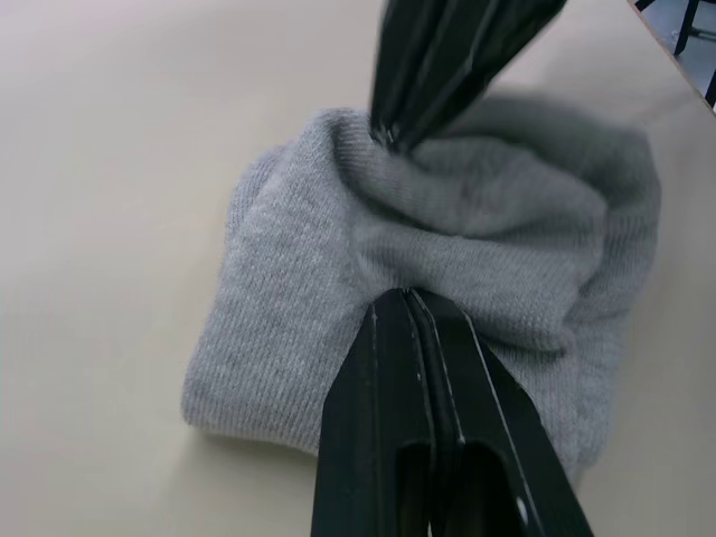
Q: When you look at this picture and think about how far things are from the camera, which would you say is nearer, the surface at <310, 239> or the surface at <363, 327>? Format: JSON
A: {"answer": "surface at <363, 327>"}
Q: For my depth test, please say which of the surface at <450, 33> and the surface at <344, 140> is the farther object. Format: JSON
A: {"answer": "surface at <344, 140>"}
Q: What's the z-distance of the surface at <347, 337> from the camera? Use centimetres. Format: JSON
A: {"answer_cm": 8.5}
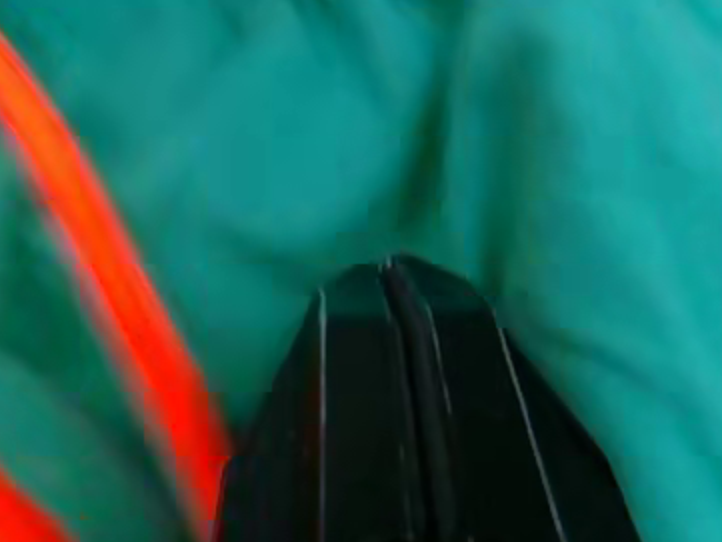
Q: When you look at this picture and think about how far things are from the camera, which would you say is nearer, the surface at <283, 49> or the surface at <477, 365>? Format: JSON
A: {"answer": "surface at <477, 365>"}
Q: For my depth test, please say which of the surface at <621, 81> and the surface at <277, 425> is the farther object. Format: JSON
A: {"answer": "surface at <621, 81>"}
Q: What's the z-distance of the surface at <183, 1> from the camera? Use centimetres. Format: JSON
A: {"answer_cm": 10.7}
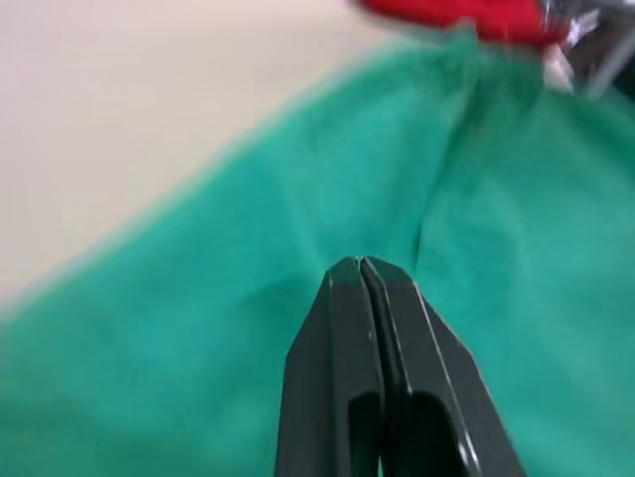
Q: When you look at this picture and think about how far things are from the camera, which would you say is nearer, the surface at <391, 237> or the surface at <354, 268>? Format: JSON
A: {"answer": "surface at <354, 268>"}
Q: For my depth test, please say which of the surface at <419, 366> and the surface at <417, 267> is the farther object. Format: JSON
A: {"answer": "surface at <417, 267>"}
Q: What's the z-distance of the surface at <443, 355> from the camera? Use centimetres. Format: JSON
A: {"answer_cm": 6.2}
